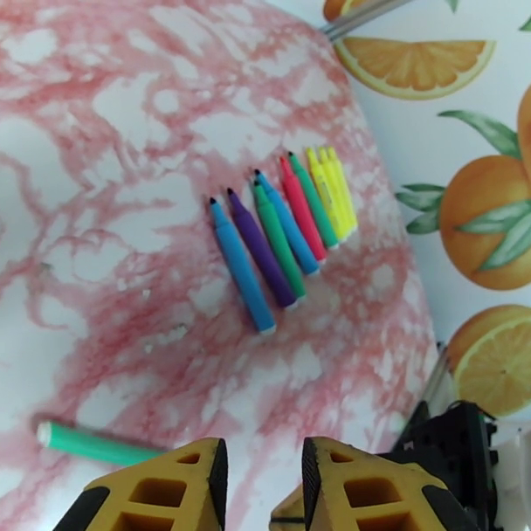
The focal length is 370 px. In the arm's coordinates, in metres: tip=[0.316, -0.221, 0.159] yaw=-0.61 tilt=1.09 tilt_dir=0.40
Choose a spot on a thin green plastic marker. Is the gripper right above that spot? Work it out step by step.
Thin green plastic marker: at (60, 437)
Spot straight below the gripper: (85, 414)
Offset right in the image ≈ -0.019 m
Offset up in the image ≈ -0.015 m
Image right, in the arm's axes = (cos(yaw), sin(yaw)) = (cos(-0.61), sin(-0.61)) = (0.820, -0.573)
Image up, in the arm's axes = (-sin(yaw), cos(yaw)) = (0.573, 0.820)
Move = offset right * image right + offset up * image up = -0.019 * (0.820, -0.573) + (-0.015) * (0.573, 0.820) = (-0.024, -0.001) m
Target = tip + move = (0.316, -0.221) + (-0.024, -0.001) = (0.292, -0.222) m
Length of the move = sqrt((-0.024)^2 + (-0.001)^2) = 0.024 m
Lined up (within 0.02 m)? 0.024 >= 0.02, so no
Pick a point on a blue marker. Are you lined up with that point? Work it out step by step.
Blue marker: at (300, 250)
Spot straight below the gripper: (85, 414)
Offset right in the image ≈ 0.193 m
Offset up in the image ≈ 0.164 m
Image right, in the arm's axes = (cos(yaw), sin(yaw)) = (cos(-0.61), sin(-0.61)) = (0.820, -0.573)
Image up, in the arm's axes = (-sin(yaw), cos(yaw)) = (0.573, 0.820)
Move = offset right * image right + offset up * image up = 0.193 * (0.820, -0.573) + 0.164 * (0.573, 0.820) = (0.252, 0.024) m
Target = tip + move = (0.316, -0.221) + (0.252, 0.024) = (0.568, -0.197) m
Length of the move = sqrt(0.252^2 + 0.024^2) = 0.253 m
Lined up (within 0.02 m)? 0.253 >= 0.02, so no
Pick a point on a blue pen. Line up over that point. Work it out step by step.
Blue pen: at (231, 245)
Spot straight below the gripper: (85, 414)
Offset right in the image ≈ 0.102 m
Offset up in the image ≈ 0.138 m
Image right, in the arm's axes = (cos(yaw), sin(yaw)) = (cos(-0.61), sin(-0.61)) = (0.820, -0.573)
Image up, in the arm's axes = (-sin(yaw), cos(yaw)) = (0.573, 0.820)
Move = offset right * image right + offset up * image up = 0.102 * (0.820, -0.573) + 0.138 * (0.573, 0.820) = (0.163, 0.055) m
Target = tip + move = (0.316, -0.221) + (0.163, 0.055) = (0.479, -0.166) m
Length of the move = sqrt(0.163^2 + 0.055^2) = 0.172 m
Lined up before the move (within 0.02 m)? 0.172 >= 0.02, so no
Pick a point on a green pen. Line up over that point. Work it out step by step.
Green pen: at (320, 217)
Spot straight below the gripper: (85, 414)
Offset right in the image ≈ 0.228 m
Offset up in the image ≈ 0.214 m
Image right, in the arm's axes = (cos(yaw), sin(yaw)) = (cos(-0.61), sin(-0.61)) = (0.820, -0.573)
Image up, in the arm's axes = (-sin(yaw), cos(yaw)) = (0.573, 0.820)
Move = offset right * image right + offset up * image up = 0.228 * (0.820, -0.573) + 0.214 * (0.573, 0.820) = (0.310, 0.045) m
Target = tip + move = (0.316, -0.221) + (0.310, 0.045) = (0.626, -0.176) m
Length of the move = sqrt(0.310^2 + 0.045^2) = 0.313 m
Lined up before the move (within 0.02 m)? 0.313 >= 0.02, so no
